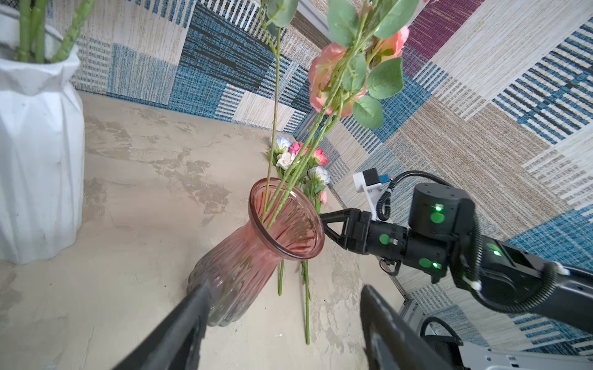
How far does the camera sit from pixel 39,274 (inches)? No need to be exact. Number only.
10
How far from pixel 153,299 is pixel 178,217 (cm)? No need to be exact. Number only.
13
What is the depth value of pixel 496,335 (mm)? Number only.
552
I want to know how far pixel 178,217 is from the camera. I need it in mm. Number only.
387
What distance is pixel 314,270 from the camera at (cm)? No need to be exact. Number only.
50
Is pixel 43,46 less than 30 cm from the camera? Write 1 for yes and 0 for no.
1
